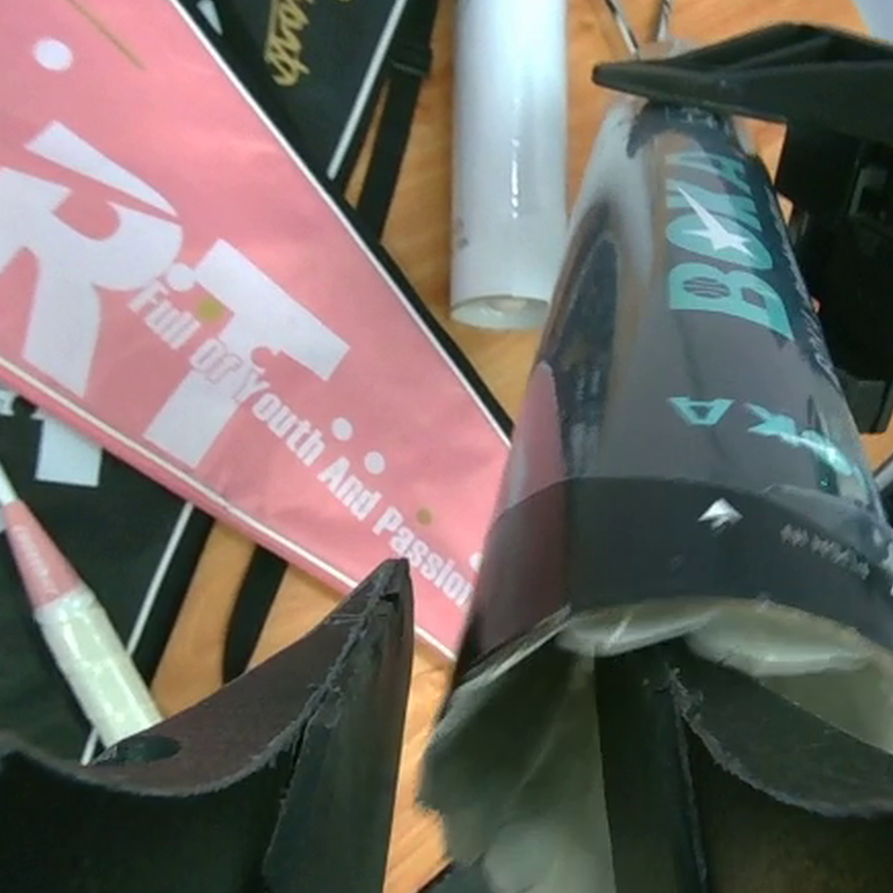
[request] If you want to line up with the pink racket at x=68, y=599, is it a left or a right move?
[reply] Left, no doubt.
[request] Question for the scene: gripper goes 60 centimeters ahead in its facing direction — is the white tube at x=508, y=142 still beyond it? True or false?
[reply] False.
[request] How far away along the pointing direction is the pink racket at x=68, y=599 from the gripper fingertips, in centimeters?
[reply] About 11.2 centimeters along the axis.
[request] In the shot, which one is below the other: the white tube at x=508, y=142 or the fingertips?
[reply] The fingertips appear below the white tube at x=508, y=142 in the shot.
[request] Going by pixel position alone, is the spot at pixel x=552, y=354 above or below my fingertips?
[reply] The spot at pixel x=552, y=354 appears above the fingertips in the frame.
